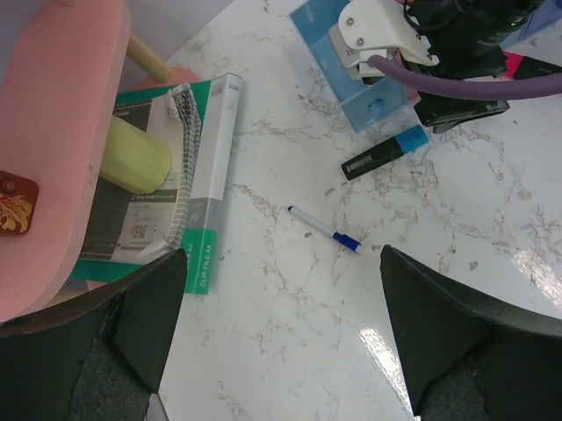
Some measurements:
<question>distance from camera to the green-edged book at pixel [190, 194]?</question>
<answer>Looks like 47.0cm.</answer>
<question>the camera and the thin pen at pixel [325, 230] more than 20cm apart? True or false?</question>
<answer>true</answer>
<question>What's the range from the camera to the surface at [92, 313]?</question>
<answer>Approximately 8.0cm.</answer>
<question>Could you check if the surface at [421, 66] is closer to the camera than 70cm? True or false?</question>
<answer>true</answer>
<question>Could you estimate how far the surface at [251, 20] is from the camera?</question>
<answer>That's 56.4cm.</answer>
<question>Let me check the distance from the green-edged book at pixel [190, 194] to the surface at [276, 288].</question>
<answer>Looks like 17.2cm.</answer>
